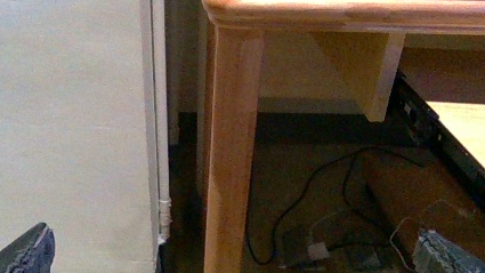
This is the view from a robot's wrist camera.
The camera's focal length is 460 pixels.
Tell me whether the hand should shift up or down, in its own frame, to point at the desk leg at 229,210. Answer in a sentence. Move the gripper down.
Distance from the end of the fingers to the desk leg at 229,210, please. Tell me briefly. Around 349 mm, I'd say.
